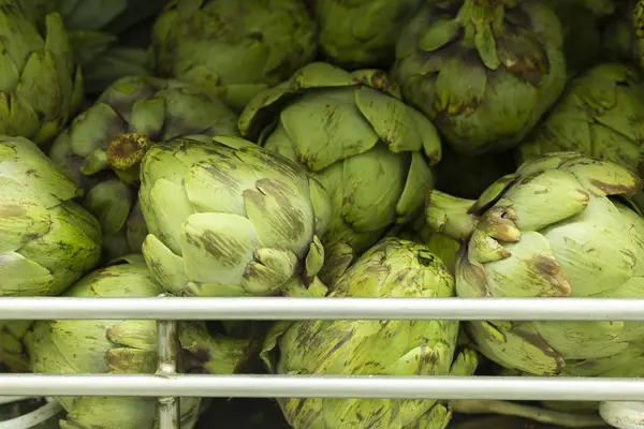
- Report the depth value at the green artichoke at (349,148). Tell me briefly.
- About 22.9 inches from the camera.
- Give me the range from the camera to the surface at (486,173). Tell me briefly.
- The depth is 25.2 inches.
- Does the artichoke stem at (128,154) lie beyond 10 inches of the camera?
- Yes
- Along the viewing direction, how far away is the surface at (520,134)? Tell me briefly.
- About 24.1 inches.
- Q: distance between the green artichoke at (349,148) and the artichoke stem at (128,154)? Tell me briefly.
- 4.6 inches
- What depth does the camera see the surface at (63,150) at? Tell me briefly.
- I'd say 23.8 inches.
